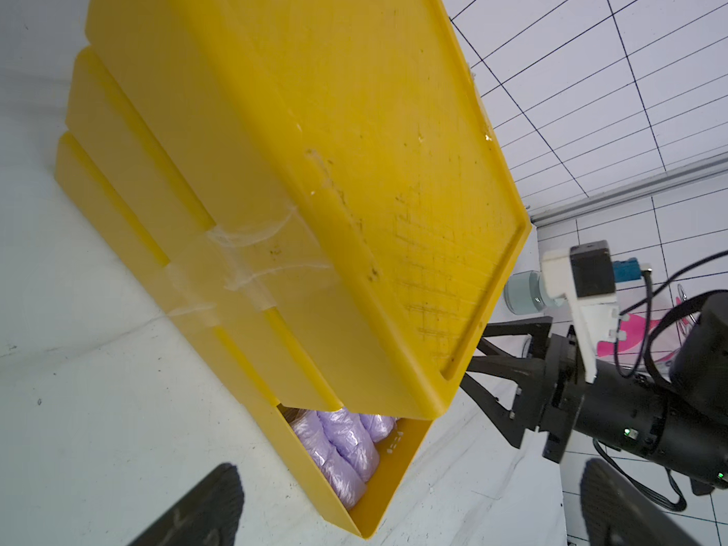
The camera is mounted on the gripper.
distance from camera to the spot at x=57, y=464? I'd say 24.0cm.
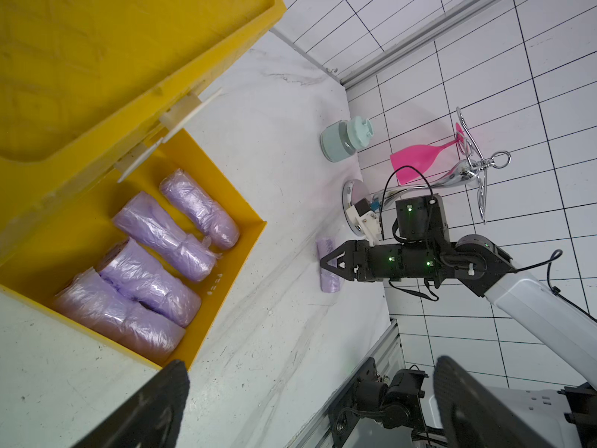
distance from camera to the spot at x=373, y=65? I'd say 73.0cm.
